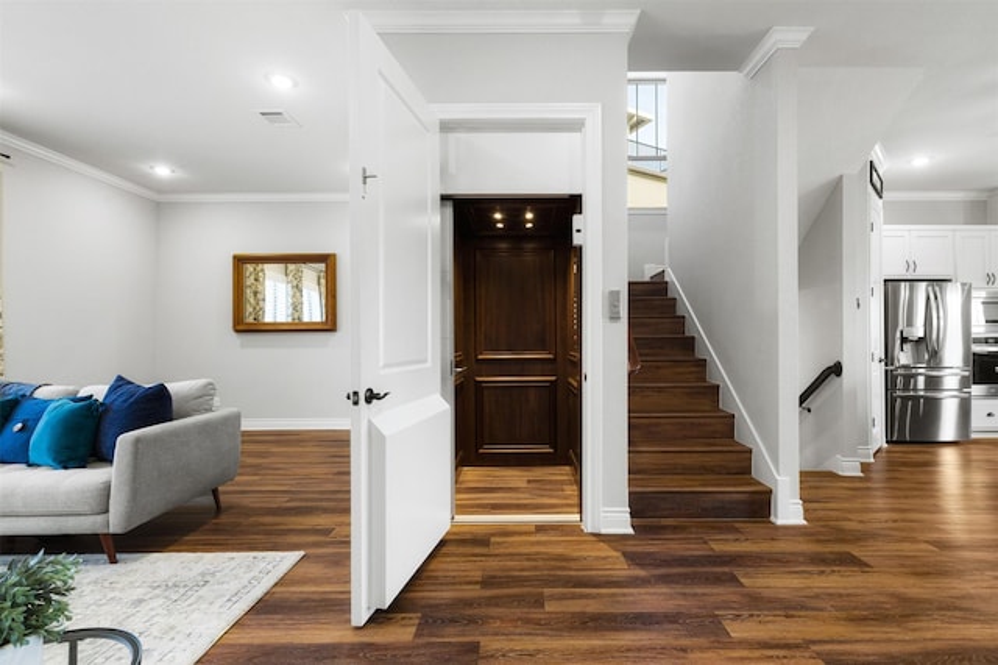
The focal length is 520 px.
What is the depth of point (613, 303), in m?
2.844
